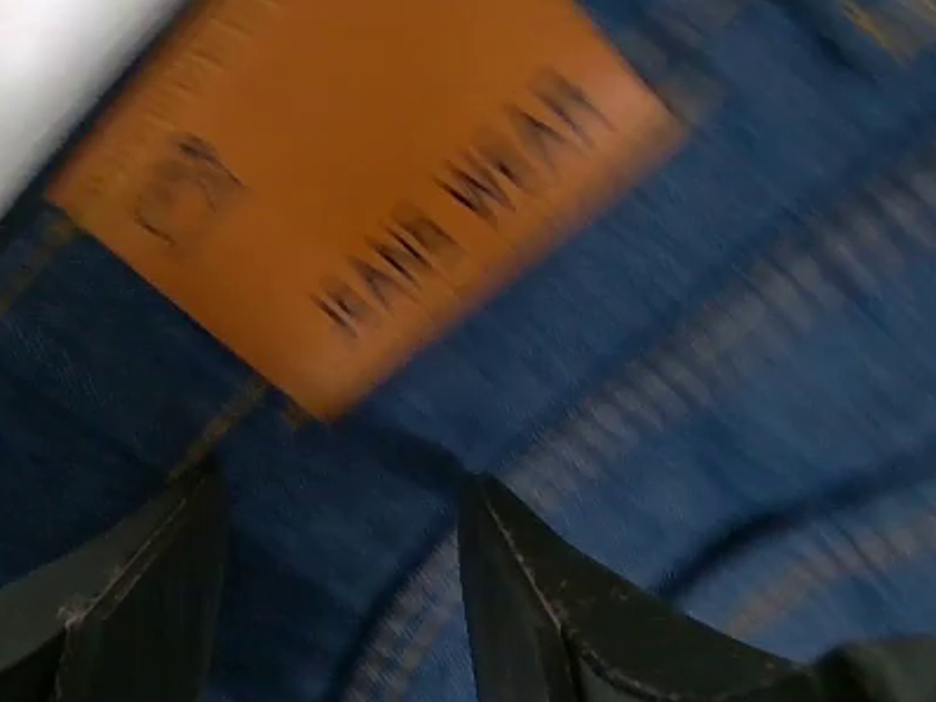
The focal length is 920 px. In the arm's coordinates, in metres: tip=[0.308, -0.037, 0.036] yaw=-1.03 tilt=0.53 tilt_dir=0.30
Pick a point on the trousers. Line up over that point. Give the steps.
Trousers: pixel (789, 282)
Going straight down, the gripper lands at: (329, 456)
Error right in the image ≈ 0.079 m
Error up in the image ≈ 0.030 m
Image right, in the arm's axes = (cos(yaw), sin(yaw)) = (cos(-1.03), sin(-1.03)) = (0.515, -0.857)
Image up, in the arm's axes = (-sin(yaw), cos(yaw)) = (0.857, 0.515)
Move = error right × image right + error up × image up = 0.079 × (0.515, -0.857) + 0.030 × (0.857, 0.515) = (0.066, -0.052) m
New position = tip + move = (0.308, -0.037) + (0.066, -0.052) = (0.374, -0.089) m
Distance to move = √(0.066² + (-0.052)²) = 0.084 m
Already lined up (within 0.02 m)? 0.084 ≥ 0.02, so no
